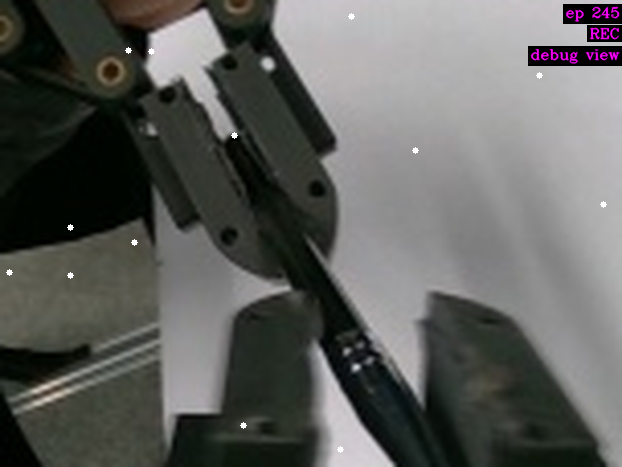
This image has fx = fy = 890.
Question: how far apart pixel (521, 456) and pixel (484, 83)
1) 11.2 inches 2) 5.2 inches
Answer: 1

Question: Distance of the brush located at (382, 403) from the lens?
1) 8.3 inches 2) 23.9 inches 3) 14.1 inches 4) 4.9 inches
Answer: 4

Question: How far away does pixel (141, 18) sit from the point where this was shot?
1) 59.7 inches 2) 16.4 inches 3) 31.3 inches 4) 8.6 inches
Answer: 4

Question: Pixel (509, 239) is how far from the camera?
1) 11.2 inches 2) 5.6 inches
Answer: 1

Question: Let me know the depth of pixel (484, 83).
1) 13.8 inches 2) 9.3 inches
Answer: 1

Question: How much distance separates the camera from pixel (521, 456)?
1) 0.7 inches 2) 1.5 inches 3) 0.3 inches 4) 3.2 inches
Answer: 4

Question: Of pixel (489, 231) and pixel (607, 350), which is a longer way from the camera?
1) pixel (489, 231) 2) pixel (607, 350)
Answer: 1

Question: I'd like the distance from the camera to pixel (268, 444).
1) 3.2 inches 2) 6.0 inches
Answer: 1

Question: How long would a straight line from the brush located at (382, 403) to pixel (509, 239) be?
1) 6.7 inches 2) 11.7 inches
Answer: 1

